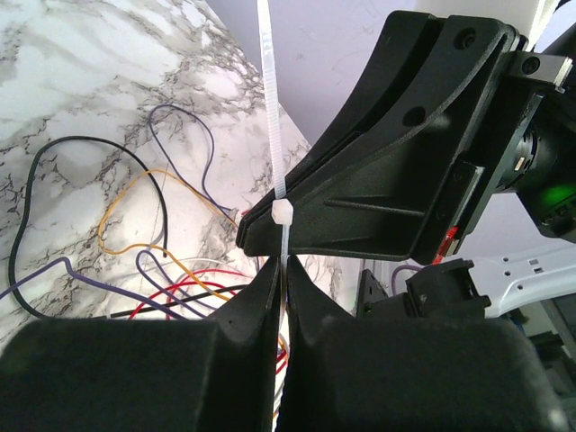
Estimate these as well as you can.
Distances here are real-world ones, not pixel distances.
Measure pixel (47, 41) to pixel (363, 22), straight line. Somewhere around 48.7 cm.
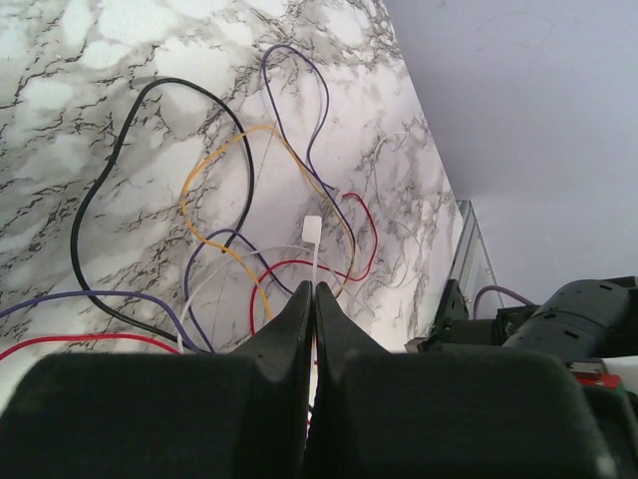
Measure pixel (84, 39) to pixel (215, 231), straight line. Somewhere around 11.5 cm.
